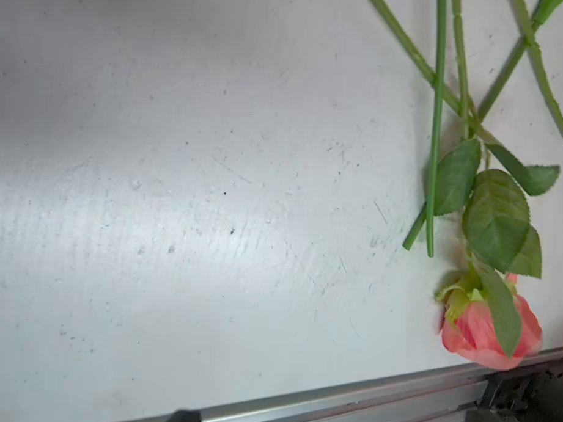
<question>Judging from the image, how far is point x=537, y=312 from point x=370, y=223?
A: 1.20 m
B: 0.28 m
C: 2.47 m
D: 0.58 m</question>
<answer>B</answer>
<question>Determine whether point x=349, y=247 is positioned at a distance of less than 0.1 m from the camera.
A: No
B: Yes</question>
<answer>A</answer>
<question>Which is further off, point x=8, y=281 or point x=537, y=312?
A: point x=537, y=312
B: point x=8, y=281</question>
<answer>A</answer>
